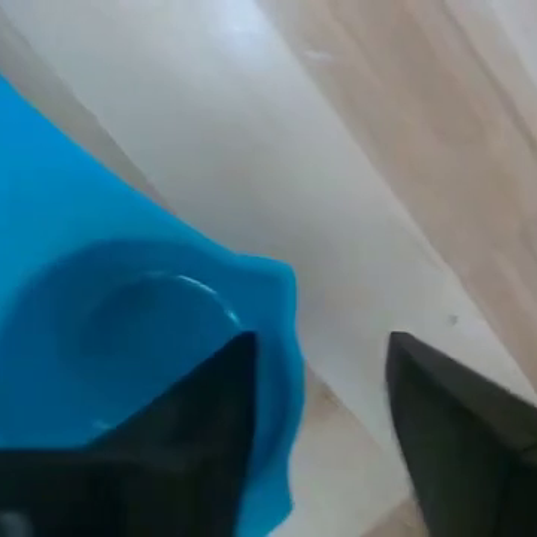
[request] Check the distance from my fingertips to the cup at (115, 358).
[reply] The cup at (115, 358) is 46 millimeters away.
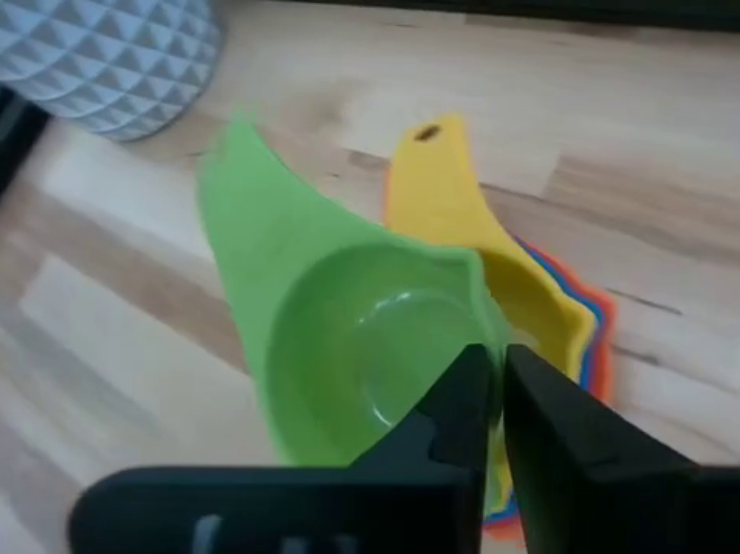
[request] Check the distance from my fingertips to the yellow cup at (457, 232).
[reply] The yellow cup at (457, 232) is 62 millimeters away.
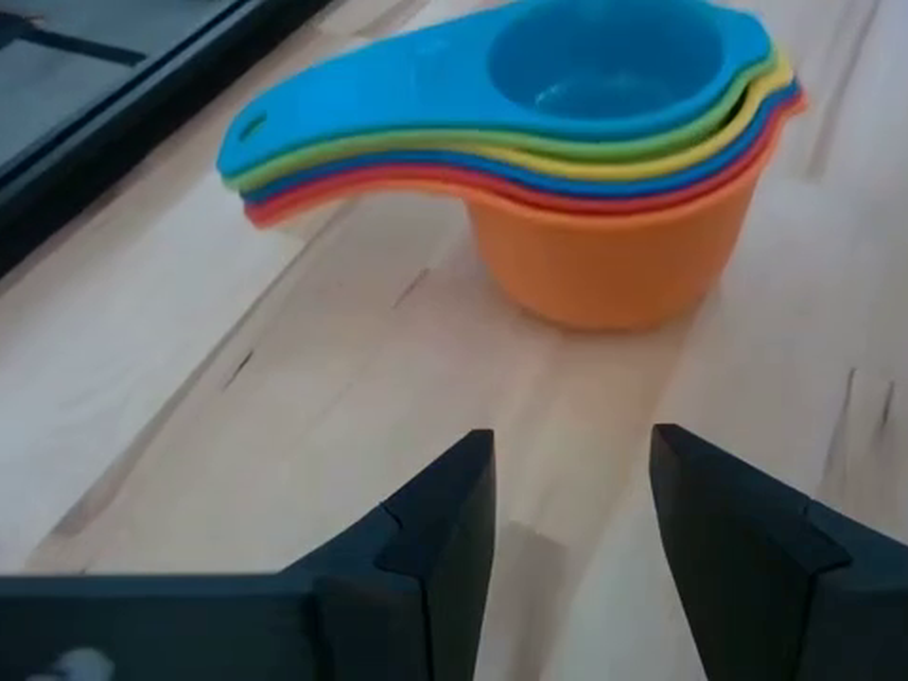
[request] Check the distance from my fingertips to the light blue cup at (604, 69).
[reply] The light blue cup at (604, 69) is 109 millimeters away.
